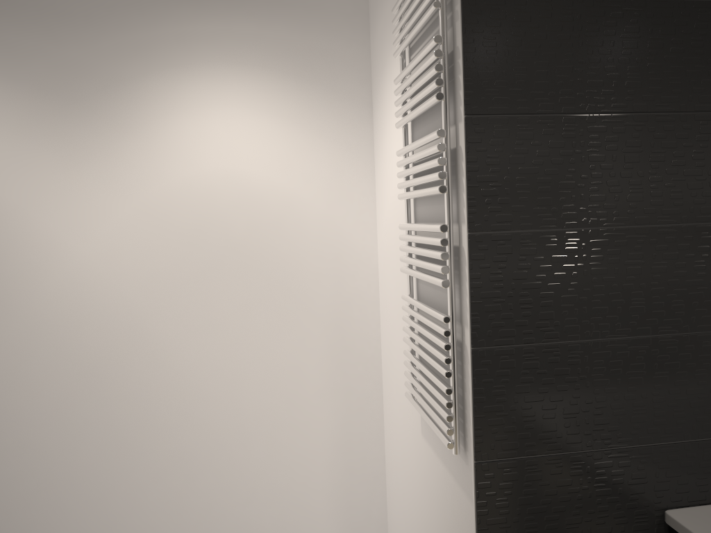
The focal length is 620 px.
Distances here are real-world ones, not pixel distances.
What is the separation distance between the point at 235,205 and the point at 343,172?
48 centimetres

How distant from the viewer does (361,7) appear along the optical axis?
2.60 metres

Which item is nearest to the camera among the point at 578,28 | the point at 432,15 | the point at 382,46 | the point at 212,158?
the point at 578,28

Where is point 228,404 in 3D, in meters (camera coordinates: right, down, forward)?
(-0.54, 0.67, 2.59)

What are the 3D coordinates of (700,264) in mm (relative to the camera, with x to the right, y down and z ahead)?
(880, 45, 1568)

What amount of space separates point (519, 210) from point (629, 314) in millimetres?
392

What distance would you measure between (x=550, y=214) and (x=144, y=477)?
2.00m

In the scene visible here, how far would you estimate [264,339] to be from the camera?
2.60 m

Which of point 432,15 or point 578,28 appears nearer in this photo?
point 578,28

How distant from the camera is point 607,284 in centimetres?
153

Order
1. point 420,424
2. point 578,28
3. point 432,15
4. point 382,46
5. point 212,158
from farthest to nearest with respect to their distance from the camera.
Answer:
point 212,158 → point 382,46 → point 420,424 → point 432,15 → point 578,28

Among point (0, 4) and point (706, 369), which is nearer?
point (706, 369)

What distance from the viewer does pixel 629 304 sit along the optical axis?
154cm

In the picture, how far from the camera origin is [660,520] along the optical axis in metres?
1.58

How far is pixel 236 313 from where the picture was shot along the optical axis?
2.58m

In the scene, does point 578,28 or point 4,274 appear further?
point 4,274

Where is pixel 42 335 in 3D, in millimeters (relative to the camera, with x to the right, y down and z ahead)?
(-1258, 358, 2470)

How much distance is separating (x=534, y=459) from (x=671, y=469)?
0.37m

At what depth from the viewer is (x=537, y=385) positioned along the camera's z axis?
4.98 feet

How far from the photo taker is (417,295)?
199 centimetres

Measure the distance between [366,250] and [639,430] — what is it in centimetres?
135

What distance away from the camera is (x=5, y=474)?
2471 millimetres

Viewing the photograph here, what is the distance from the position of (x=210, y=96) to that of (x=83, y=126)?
1.68 feet
